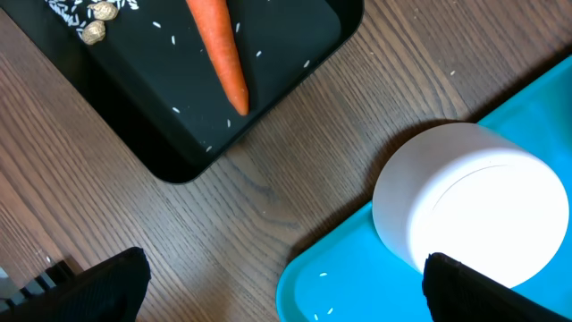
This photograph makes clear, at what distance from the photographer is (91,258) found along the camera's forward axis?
268mm

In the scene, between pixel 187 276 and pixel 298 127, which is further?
pixel 187 276

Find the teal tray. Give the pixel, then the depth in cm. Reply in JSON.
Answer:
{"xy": [340, 277], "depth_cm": 24.5}

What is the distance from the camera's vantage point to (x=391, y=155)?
231 millimetres

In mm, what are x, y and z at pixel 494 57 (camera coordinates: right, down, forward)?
(154, -77, 214)

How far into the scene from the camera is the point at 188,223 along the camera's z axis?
0.836 ft

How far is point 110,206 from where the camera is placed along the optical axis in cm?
25.9

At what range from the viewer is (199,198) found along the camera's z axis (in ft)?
0.822

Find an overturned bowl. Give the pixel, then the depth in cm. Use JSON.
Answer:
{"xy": [469, 201], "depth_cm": 16.8}

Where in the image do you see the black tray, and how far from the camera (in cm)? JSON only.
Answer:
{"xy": [295, 54], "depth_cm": 22.3}

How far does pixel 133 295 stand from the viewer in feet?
0.287

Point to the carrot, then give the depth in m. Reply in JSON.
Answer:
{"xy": [219, 54], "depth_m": 0.209}

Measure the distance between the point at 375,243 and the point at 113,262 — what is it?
204 mm

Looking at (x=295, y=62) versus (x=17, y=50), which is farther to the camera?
(x=17, y=50)

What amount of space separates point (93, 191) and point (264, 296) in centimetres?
17.9

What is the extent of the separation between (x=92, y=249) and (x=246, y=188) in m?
0.159

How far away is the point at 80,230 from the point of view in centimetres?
26.5

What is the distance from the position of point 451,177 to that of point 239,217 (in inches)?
6.48

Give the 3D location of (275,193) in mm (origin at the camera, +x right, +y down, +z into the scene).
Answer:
(-10, 27, 244)

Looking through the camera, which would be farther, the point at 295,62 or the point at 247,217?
the point at 247,217

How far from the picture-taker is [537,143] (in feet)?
0.709
